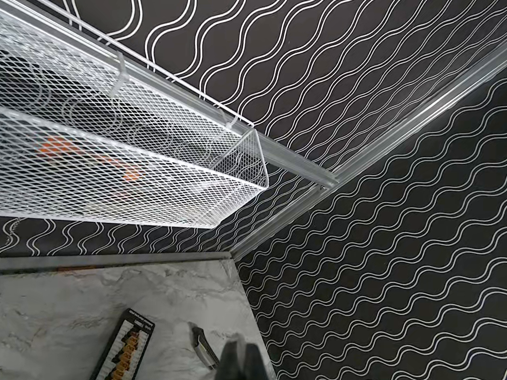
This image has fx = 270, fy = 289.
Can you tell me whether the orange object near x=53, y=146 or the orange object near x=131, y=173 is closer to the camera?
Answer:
The orange object near x=53, y=146
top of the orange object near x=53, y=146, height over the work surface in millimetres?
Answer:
~393 millimeters
